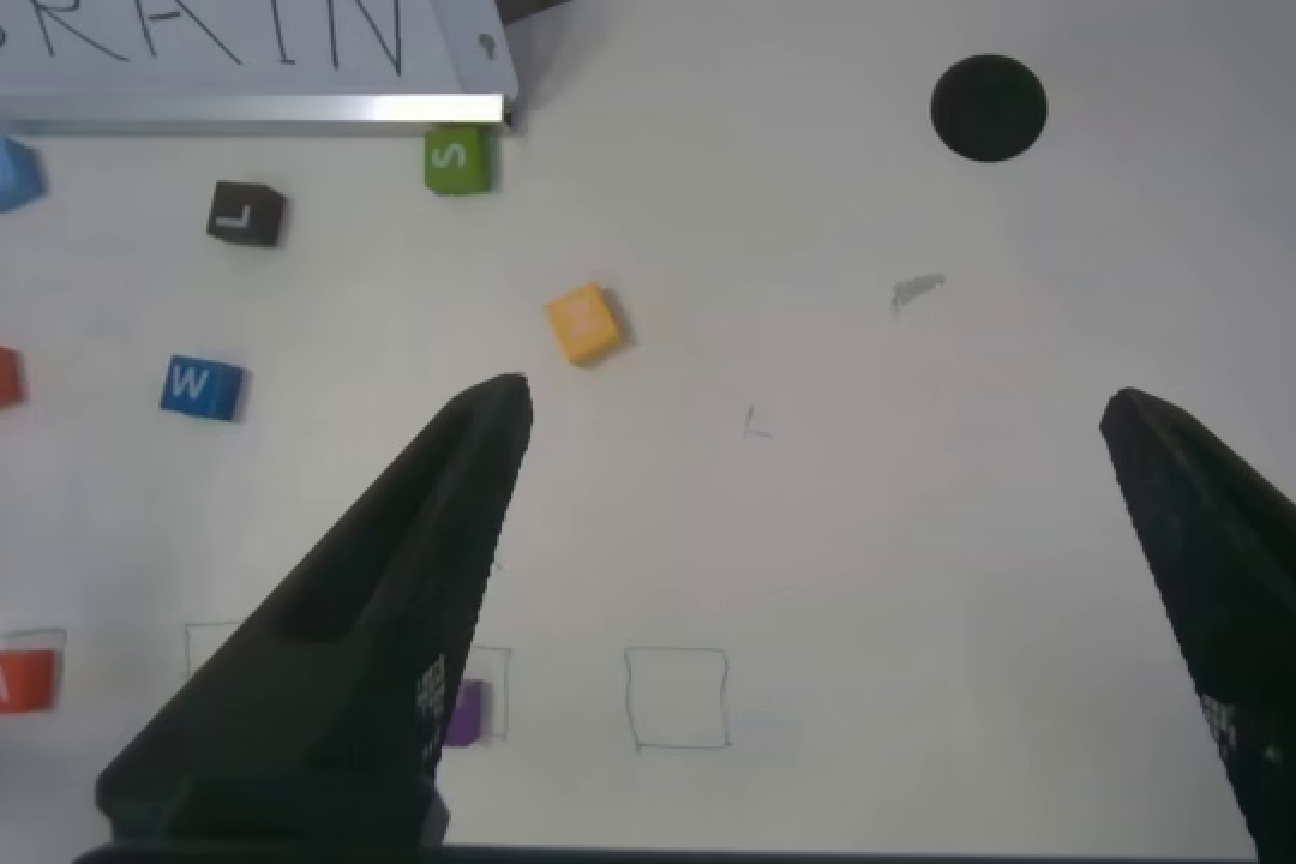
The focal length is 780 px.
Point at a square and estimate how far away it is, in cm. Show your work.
Position in the image: (678, 675)
Opposite edges: (628, 698), (727, 695)
Apparent size = √((727 - 628)² + (698 - 695)²) = 99 px
True size ≈ 4.8 cm
Depth = focal length × true size / apparent size = 780 × 4.8 / 99 = 37.8 cm
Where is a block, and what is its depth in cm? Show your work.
Position in the image: (246, 202)
Opposite edges: (242, 242), (250, 185)
Apparent size = √((250 - 242)² + (242 - 185)²) = 58 px
True size ≈ 3.1 cm
Depth = focal length × true size / apparent size = 780 × 3.1 / 58 = 41.7 cm
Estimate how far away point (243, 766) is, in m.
0.06
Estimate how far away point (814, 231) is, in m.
0.40
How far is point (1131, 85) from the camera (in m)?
0.40
